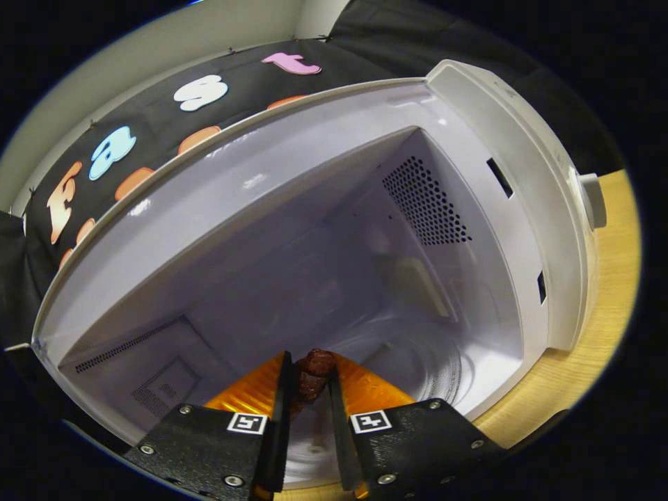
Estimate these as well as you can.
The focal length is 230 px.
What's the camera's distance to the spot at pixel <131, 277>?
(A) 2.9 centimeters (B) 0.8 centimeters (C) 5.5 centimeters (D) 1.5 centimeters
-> (C)
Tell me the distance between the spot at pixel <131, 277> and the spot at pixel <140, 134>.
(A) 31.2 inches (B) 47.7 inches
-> (A)
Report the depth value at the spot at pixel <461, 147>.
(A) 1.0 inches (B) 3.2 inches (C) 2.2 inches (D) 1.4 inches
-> (B)
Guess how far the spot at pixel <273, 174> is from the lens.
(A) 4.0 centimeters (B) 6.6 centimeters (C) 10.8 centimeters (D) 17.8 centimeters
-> (B)
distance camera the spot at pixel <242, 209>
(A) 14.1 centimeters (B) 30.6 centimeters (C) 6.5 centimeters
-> (C)
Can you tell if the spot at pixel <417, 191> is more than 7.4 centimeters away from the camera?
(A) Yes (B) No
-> (A)
